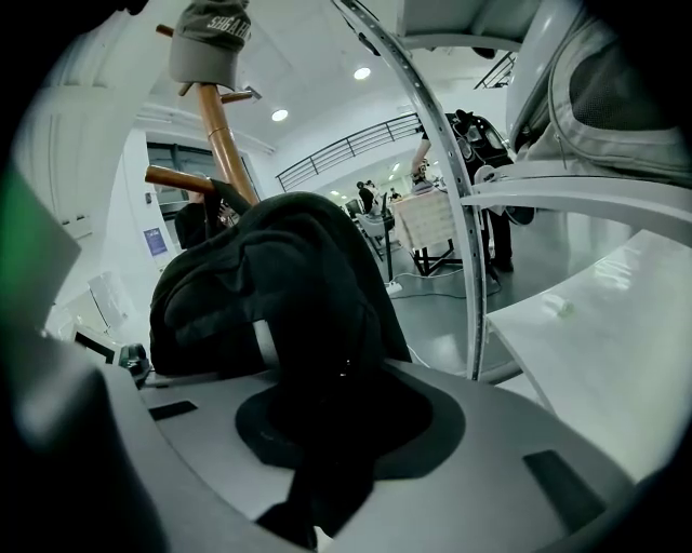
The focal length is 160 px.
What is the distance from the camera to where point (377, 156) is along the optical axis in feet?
14.26

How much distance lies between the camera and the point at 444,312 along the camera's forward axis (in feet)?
3.40

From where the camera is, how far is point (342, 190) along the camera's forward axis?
505.7 centimetres

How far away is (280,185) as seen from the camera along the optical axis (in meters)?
5.25

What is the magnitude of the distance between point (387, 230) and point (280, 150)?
18.968 ft

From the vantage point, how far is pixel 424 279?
154.6 cm

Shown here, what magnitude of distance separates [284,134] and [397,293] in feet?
20.88

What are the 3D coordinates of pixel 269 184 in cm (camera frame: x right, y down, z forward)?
(-273.4, -324.3, 490.8)

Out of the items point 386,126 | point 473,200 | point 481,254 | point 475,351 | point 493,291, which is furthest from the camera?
point 386,126

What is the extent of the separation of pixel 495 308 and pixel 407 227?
86.3cm

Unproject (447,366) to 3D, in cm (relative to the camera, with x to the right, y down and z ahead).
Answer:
(49.5, 45.0, 68.4)

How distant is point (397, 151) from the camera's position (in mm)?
4147

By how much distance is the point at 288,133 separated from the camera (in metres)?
4.29

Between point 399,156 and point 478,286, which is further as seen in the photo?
point 399,156

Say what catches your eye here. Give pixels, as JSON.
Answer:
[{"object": "backpack", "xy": [270, 292]}]

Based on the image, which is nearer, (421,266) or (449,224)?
(449,224)

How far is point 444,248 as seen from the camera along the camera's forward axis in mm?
1803

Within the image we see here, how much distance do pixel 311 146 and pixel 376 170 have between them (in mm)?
2329
